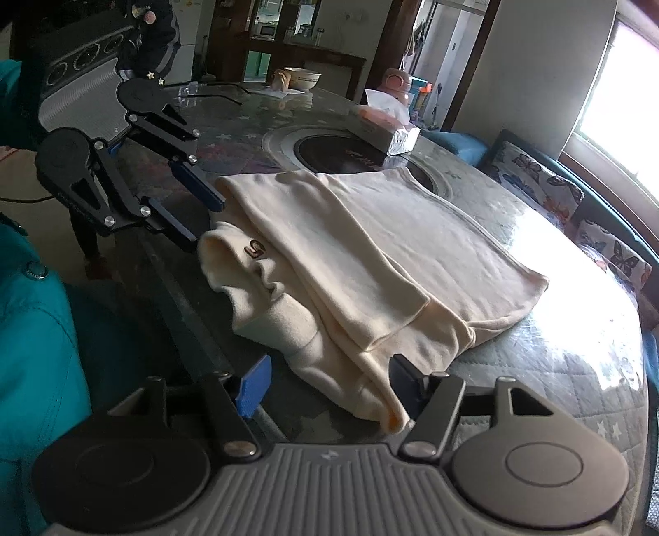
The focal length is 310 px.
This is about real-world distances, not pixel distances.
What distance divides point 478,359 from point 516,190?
164.0 centimetres

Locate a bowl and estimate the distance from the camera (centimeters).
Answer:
[303,78], 78.4 centimeters

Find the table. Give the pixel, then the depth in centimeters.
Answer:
[556, 371], 23.8 centimeters

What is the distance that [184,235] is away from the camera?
0.204 m

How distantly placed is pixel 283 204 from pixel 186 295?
12.7 centimetres

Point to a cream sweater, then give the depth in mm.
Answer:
(371,248), 262 mm

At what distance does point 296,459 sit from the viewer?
0.176 ft

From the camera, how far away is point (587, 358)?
0.871 feet

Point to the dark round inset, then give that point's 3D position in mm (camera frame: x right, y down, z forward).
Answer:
[350, 153], at (36, -223, 483)

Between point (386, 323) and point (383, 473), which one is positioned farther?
point (386, 323)

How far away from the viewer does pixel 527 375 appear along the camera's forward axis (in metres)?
0.227

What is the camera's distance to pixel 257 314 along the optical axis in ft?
0.622

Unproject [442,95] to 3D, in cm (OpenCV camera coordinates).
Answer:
(166.3, -279.1, 364.2)

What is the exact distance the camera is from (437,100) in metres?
3.692

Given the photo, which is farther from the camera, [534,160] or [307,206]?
[534,160]

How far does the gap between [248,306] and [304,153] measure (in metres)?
0.325

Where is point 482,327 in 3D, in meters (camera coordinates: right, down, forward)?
(0.125, 0.034, 0.227)

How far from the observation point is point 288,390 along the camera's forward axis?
17.4cm

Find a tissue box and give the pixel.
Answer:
(387,132)

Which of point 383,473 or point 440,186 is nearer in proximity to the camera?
point 383,473

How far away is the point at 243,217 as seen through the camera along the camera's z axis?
0.258 metres

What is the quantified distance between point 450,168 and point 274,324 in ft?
1.789
